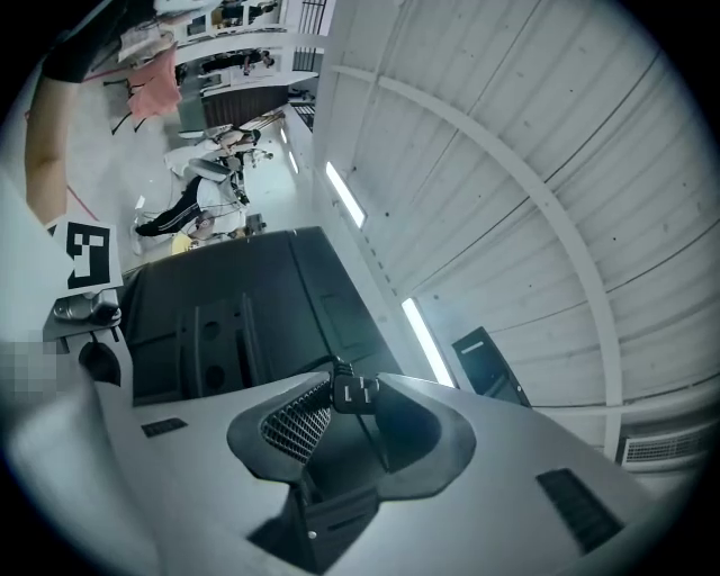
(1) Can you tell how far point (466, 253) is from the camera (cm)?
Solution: 131.4 centimetres.
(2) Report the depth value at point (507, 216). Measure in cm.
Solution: 90.3 centimetres.
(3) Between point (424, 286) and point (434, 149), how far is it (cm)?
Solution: 140.9 centimetres.
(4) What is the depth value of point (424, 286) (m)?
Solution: 1.904 metres.
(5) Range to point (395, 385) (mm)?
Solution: 79 millimetres.
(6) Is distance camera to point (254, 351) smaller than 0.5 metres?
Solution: Yep.
